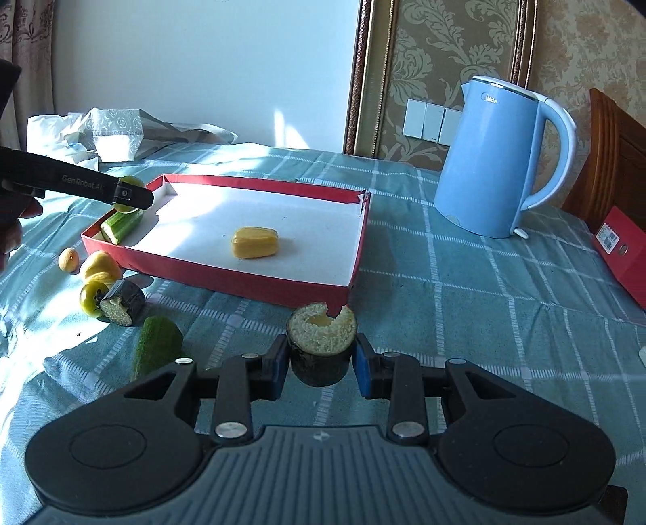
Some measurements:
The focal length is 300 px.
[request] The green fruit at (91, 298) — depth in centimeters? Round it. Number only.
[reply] 21
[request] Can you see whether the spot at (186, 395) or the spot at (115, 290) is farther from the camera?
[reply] spot at (115, 290)
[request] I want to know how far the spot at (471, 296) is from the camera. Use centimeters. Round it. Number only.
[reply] 30
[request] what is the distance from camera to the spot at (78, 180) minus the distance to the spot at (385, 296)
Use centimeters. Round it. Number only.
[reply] -15
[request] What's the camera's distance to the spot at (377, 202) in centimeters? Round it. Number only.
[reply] 45
